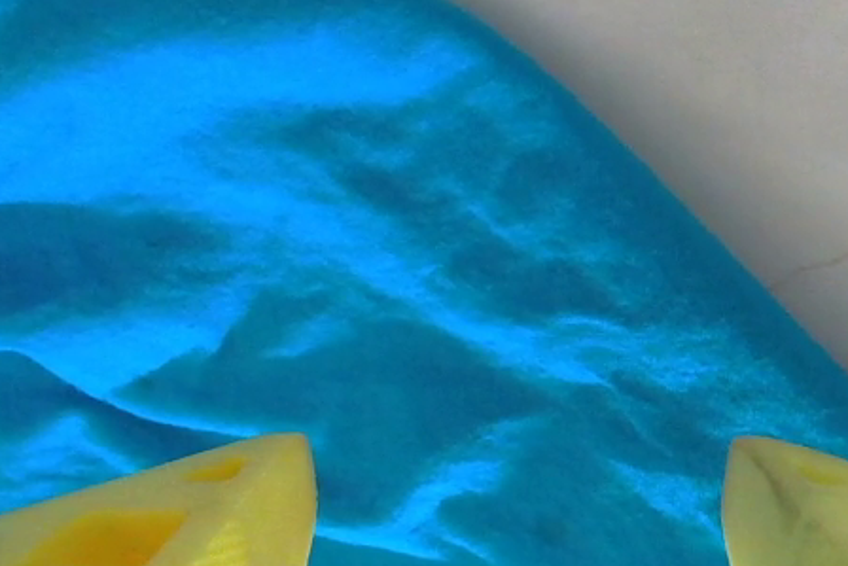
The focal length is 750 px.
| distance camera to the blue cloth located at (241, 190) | 0.15m |
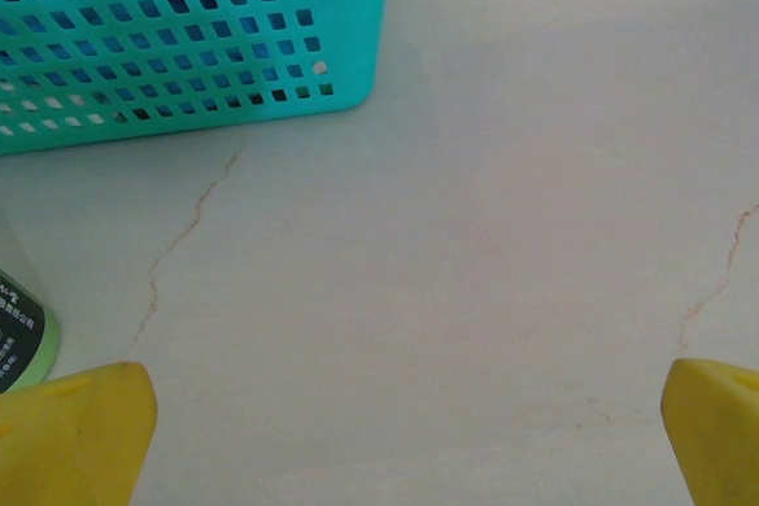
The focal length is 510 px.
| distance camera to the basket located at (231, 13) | 0.18m |
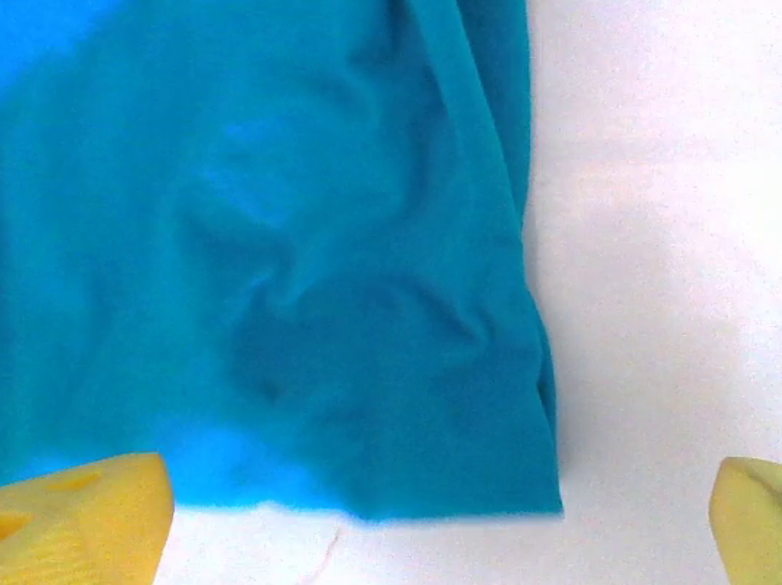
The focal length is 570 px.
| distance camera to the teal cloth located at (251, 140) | 0.17m |
